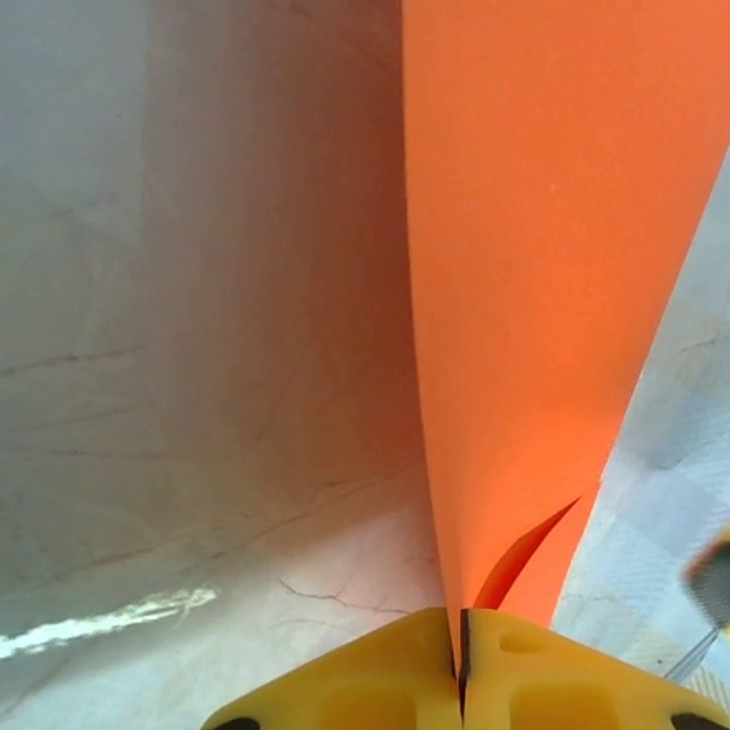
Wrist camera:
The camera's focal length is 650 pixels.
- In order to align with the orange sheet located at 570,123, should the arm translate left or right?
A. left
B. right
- B
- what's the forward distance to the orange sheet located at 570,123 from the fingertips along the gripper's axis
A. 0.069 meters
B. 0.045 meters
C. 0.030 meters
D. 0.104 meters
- C
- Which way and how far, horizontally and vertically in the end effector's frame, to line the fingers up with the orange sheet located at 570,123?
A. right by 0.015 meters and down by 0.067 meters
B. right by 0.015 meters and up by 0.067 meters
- B
